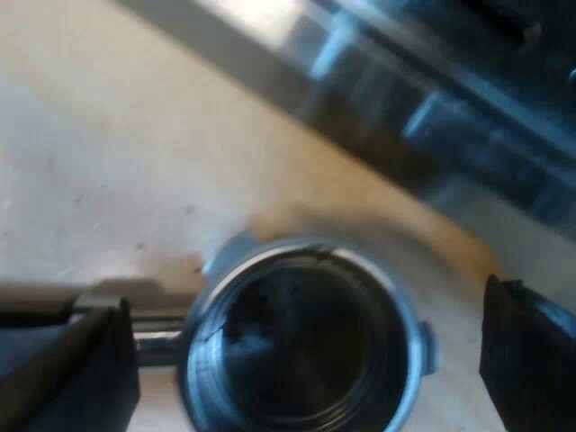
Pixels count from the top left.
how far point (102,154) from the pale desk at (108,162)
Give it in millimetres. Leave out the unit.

3

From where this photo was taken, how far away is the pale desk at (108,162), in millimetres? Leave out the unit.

164

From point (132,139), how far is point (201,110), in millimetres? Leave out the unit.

22

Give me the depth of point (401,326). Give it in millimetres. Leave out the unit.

145

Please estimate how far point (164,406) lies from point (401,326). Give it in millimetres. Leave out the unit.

75

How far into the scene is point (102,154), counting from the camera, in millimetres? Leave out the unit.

164

